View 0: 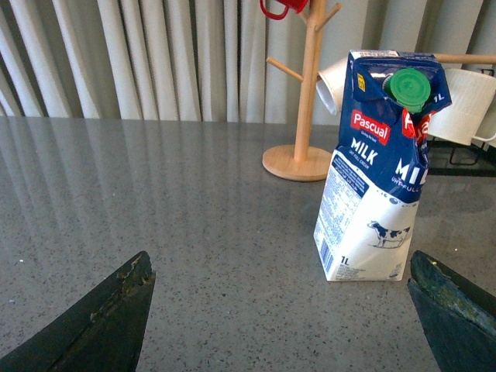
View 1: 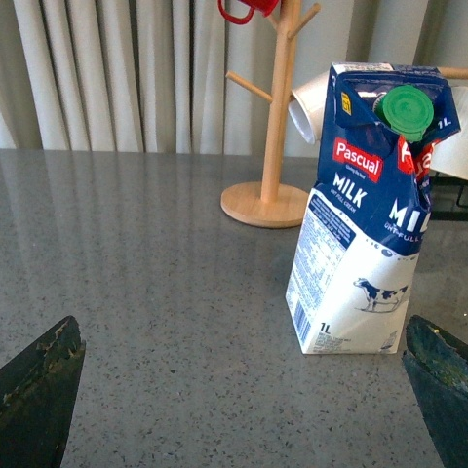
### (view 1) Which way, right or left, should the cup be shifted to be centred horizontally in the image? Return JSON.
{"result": "left"}

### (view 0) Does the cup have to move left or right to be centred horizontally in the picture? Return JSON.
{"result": "left"}

